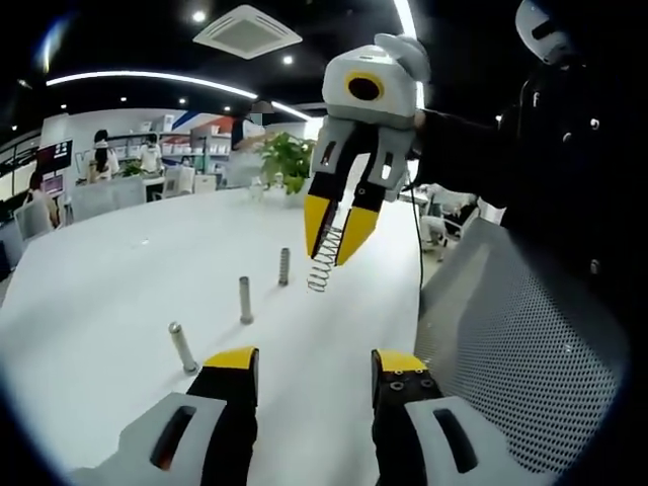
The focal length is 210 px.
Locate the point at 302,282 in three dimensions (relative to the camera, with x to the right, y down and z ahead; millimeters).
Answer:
(-31, 50, 338)

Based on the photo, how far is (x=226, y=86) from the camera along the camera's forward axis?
105.83 inches

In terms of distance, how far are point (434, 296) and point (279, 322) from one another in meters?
0.237

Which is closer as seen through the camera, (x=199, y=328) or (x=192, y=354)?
(x=192, y=354)

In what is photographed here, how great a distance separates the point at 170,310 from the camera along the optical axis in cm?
22.1

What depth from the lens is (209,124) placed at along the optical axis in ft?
12.138

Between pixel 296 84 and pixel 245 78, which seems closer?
pixel 245 78

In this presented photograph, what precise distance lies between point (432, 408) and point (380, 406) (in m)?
0.024

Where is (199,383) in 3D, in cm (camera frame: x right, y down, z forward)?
(-4.9, 5.3, 6.4)

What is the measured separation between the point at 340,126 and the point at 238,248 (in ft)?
1.128

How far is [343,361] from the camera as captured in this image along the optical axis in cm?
19.9

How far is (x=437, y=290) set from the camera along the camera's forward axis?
1.001ft

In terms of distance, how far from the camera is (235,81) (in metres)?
3.052

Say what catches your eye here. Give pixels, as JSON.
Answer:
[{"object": "held spring", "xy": [324, 258]}]

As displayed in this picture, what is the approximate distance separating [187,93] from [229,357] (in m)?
5.275

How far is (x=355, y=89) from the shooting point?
4.99 inches

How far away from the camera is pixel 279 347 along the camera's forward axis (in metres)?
0.207

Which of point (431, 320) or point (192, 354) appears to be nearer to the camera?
point (192, 354)
